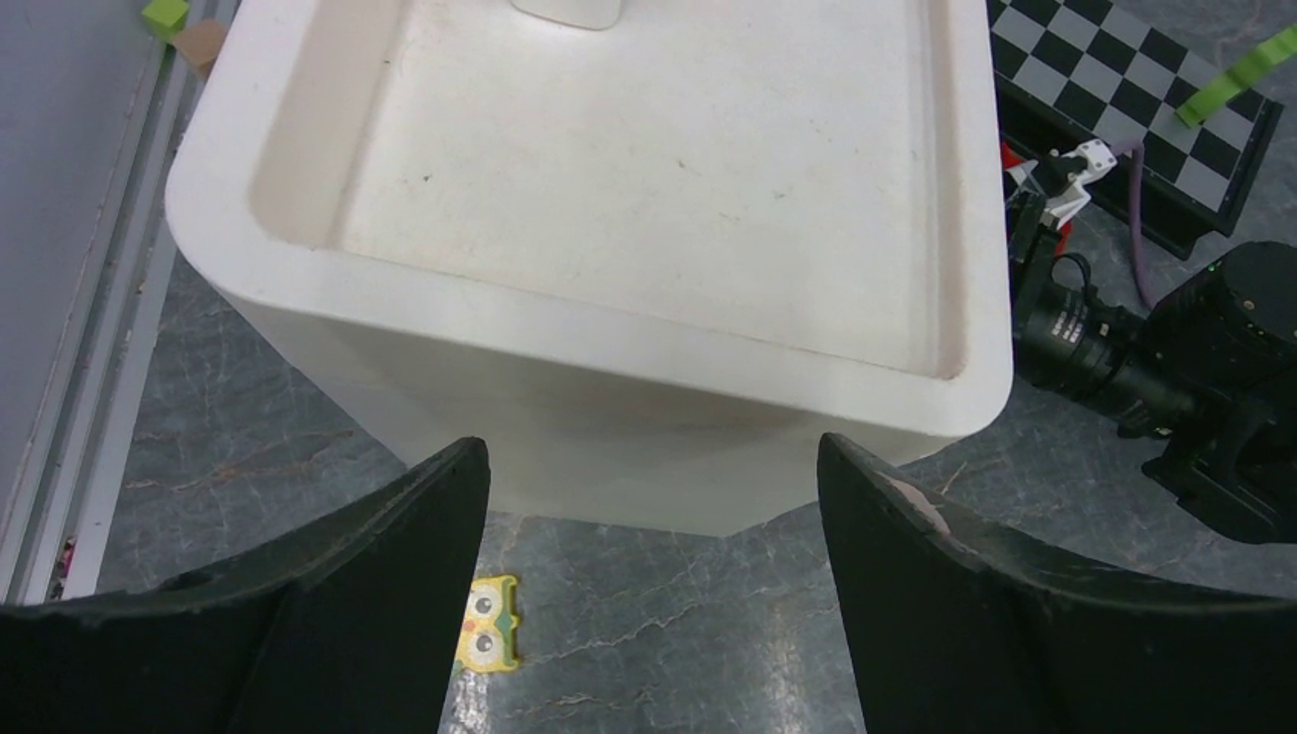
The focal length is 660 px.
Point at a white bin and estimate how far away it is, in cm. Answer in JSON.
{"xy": [614, 248], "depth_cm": 17.7}
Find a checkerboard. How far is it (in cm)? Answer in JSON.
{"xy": [1095, 77], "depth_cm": 51.2}
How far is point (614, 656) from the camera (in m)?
0.364
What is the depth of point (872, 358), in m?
0.177
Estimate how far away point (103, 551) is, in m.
0.350
